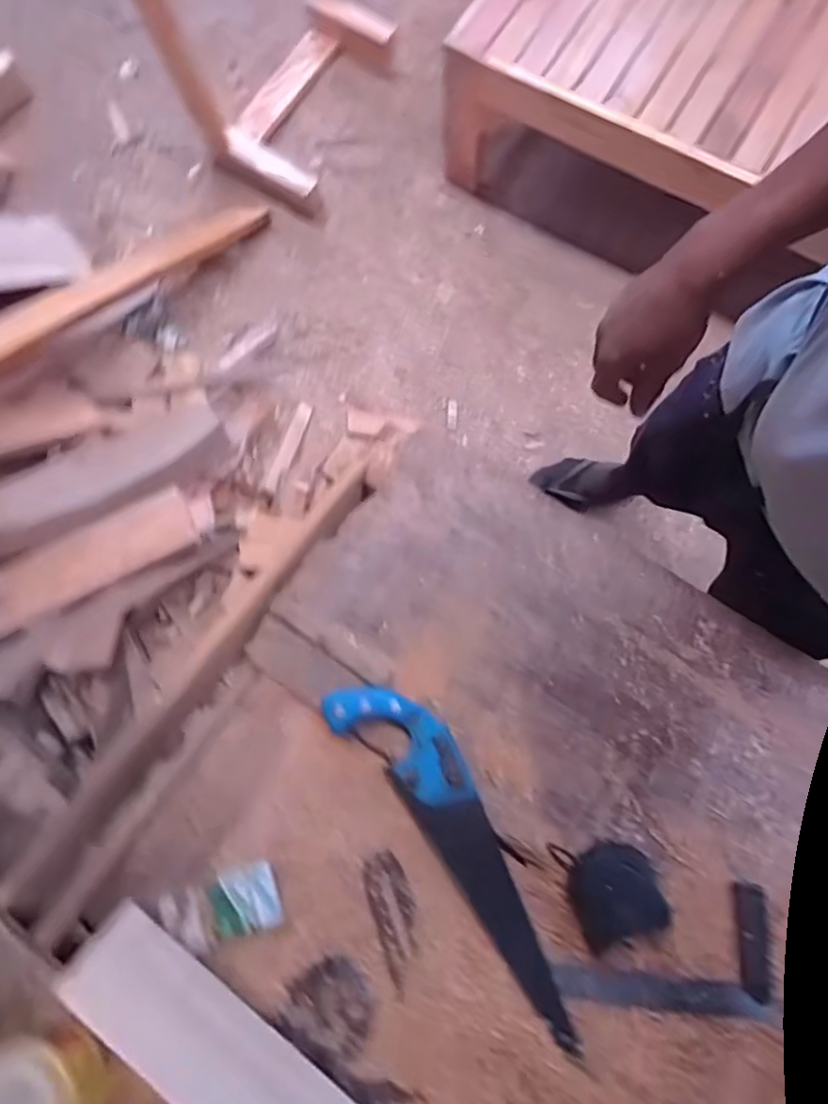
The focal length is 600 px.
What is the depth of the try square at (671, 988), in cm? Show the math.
Edge pixels: (552, 966), (771, 964)
Physical size ≈ 21.8 cm
Size in the image = sqrt((771 - 552)^2 + (966 - 964)^2) = 219 px
Distance = focal length * physical size / size in the image = 600 * 21.8 / 219 = 59.7 cm
